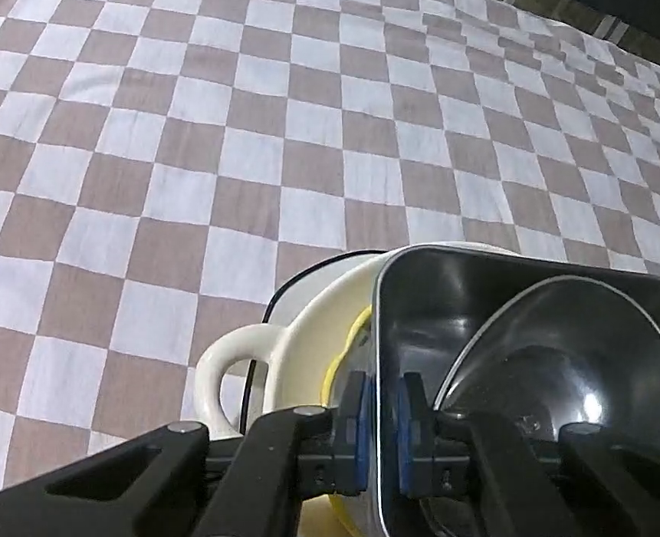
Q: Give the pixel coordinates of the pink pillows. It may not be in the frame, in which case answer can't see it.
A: can't see it
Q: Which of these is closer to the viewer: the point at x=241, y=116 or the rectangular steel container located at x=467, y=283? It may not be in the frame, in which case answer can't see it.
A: the rectangular steel container located at x=467, y=283
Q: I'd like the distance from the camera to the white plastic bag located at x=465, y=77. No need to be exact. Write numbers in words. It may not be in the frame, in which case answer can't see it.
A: can't see it
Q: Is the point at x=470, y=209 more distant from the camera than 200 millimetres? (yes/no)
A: yes
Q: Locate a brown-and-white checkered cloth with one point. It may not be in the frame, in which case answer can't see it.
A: x=160, y=121
